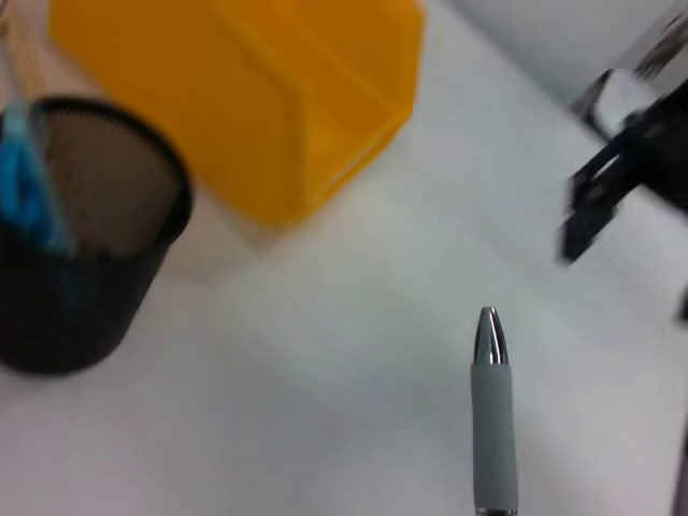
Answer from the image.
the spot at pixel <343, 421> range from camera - 0.378 m.
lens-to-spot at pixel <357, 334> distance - 0.416 m.
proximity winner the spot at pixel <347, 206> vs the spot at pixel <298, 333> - The spot at pixel <298, 333>.
